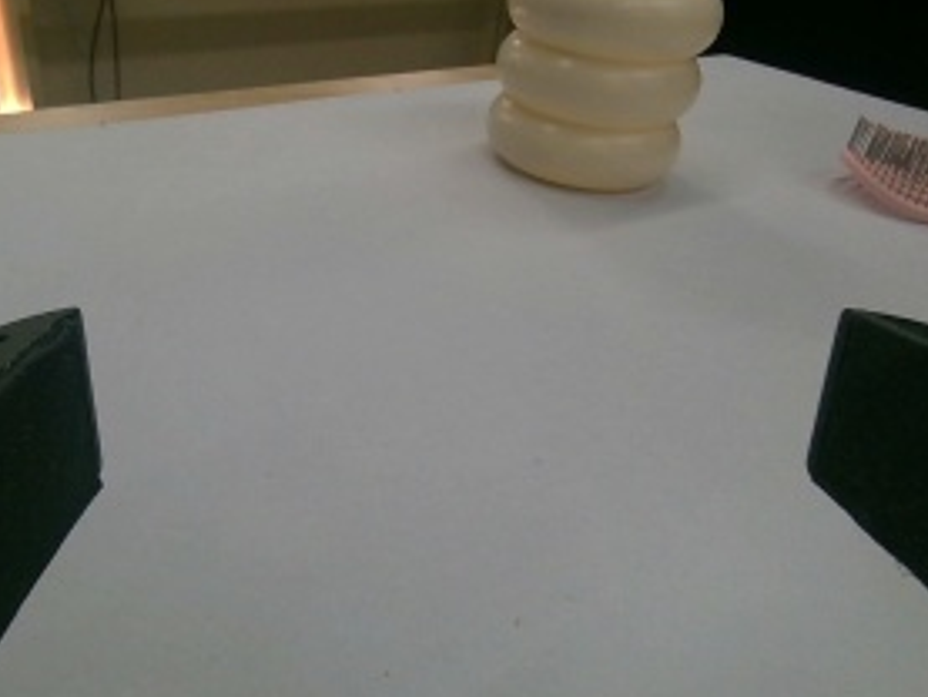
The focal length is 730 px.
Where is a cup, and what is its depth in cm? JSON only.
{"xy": [614, 75], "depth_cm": 33.9}
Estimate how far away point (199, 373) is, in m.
0.23
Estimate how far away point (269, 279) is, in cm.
27.8
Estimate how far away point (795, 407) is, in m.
0.24
